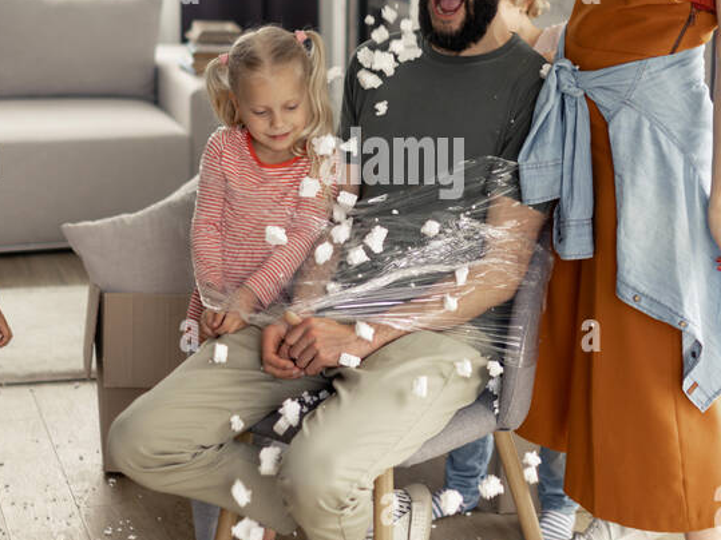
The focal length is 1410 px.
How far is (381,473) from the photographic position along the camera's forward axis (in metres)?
2.21

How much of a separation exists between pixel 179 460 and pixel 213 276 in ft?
1.14

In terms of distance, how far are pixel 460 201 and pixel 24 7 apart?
11.2ft

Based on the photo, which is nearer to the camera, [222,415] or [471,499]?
[222,415]

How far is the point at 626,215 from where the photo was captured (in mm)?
2253

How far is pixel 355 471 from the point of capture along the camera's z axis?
215 centimetres

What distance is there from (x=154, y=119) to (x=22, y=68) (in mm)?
574

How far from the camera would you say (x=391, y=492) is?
7.30 ft

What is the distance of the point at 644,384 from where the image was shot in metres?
2.29

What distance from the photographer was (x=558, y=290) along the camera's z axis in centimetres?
242

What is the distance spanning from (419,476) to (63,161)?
2.43m

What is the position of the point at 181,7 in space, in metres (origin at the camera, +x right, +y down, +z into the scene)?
(-0.77, -1.13, 6.06)

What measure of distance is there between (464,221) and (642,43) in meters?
0.40

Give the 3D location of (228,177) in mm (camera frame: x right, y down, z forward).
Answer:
(-229, -161, 2447)

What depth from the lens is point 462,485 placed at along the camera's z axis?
2.87 metres

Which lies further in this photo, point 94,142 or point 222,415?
point 94,142

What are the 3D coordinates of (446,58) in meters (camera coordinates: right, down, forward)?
(0.14, -0.35, 2.32)

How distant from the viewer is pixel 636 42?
2.20 metres

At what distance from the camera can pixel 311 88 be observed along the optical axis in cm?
239

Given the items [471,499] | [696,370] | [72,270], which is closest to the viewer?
[696,370]

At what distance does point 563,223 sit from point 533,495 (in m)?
0.75

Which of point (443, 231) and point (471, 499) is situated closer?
point (443, 231)

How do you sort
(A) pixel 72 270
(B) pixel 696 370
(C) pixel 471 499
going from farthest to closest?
(A) pixel 72 270 → (C) pixel 471 499 → (B) pixel 696 370
